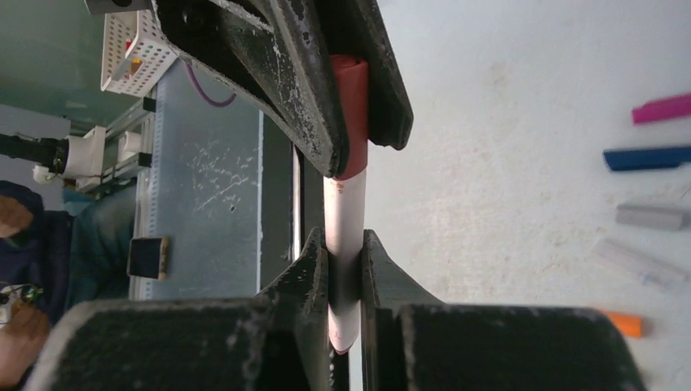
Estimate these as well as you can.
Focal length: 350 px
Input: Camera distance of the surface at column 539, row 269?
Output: Approx. 24.7 cm
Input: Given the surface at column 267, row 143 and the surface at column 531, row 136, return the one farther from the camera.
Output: The surface at column 267, row 143
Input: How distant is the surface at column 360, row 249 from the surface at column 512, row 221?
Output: Approx. 18.6 cm
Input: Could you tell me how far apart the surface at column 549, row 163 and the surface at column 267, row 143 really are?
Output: Approx. 33.7 cm
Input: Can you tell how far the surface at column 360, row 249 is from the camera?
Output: Approx. 11.9 cm
